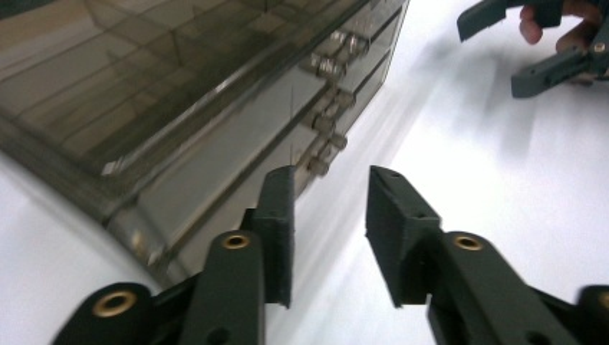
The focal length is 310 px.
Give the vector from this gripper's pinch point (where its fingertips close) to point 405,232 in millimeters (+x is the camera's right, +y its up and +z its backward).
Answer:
(14, -7, 40)

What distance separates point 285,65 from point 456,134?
0.594 feet

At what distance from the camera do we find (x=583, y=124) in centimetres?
26.3

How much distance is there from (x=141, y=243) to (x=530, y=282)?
7.89 inches

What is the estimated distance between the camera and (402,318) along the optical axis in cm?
16.0

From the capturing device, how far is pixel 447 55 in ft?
1.030

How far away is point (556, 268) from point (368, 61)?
0.170 metres

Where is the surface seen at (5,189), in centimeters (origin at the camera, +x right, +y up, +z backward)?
(-18.2, -1.0, -18.8)

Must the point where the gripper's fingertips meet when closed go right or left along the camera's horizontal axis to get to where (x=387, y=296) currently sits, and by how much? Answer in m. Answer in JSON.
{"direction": "right", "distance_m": 0.034}

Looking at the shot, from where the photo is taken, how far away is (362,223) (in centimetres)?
19.1

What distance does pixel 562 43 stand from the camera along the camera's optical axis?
0.883ft

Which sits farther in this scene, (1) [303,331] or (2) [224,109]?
(1) [303,331]

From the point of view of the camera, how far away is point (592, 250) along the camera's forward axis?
191 millimetres

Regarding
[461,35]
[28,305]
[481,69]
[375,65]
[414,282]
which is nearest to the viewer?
[414,282]

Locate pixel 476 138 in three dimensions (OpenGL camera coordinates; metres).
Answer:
(0.135, 0.027, -0.243)

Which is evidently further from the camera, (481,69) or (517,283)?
(481,69)

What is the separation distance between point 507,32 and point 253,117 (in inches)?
14.67

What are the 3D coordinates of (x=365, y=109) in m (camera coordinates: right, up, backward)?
(0.050, 0.051, -0.254)

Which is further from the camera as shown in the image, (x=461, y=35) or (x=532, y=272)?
(x=461, y=35)

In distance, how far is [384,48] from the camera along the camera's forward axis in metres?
0.227

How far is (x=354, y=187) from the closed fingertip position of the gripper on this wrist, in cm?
9.6

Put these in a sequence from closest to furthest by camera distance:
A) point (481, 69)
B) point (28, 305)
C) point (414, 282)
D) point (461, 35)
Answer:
1. point (414, 282)
2. point (28, 305)
3. point (461, 35)
4. point (481, 69)

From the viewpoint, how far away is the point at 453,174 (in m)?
0.220

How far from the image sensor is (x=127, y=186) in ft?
0.242

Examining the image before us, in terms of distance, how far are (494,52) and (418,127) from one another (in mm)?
161

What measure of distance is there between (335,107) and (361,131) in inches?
2.60

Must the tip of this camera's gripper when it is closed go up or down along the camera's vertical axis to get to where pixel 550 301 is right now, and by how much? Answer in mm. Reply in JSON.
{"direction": "down", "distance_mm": 18}
